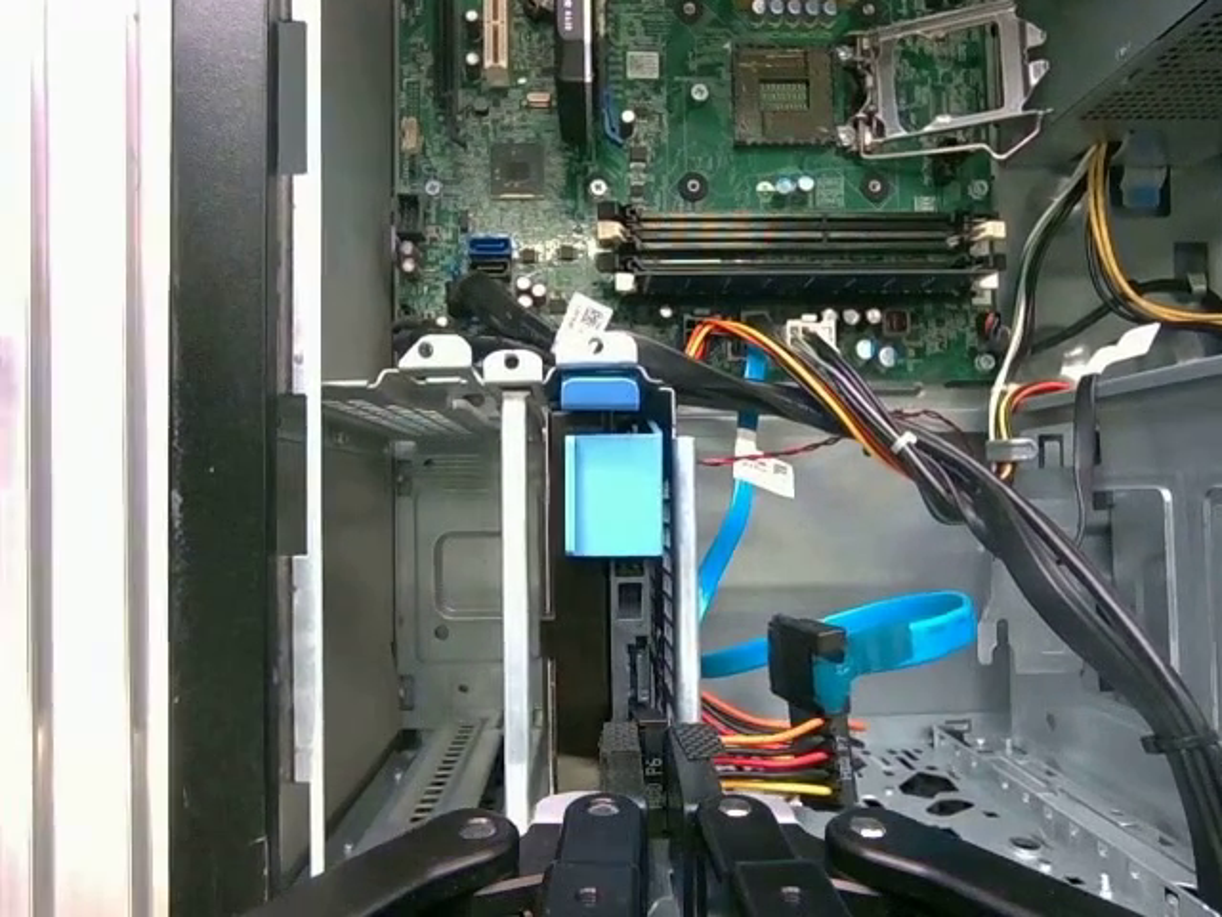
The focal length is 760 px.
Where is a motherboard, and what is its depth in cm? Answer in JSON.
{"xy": [652, 157], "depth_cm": 30.7}
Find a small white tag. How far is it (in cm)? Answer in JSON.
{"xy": [587, 316], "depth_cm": 23.0}
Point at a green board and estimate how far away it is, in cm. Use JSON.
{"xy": [669, 67], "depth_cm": 30.9}
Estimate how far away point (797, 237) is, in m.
0.300
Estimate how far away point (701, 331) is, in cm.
27.3
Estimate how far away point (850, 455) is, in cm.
32.5
